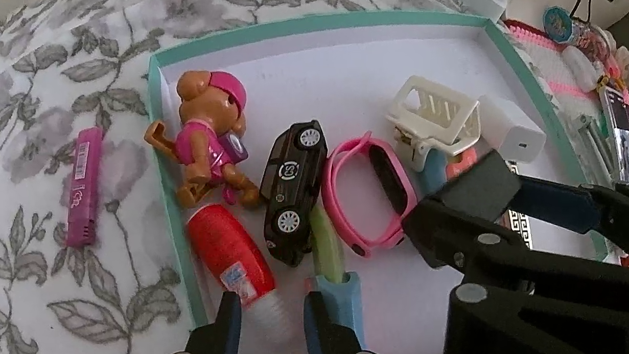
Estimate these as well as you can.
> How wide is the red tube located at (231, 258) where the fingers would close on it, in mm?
The red tube located at (231, 258): about 28 mm.
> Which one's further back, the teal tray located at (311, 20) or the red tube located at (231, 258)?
The teal tray is further.
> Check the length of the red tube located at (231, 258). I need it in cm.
Around 5.4 cm, longest side.
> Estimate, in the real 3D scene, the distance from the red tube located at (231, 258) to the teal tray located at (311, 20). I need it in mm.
I'd say 165 mm.
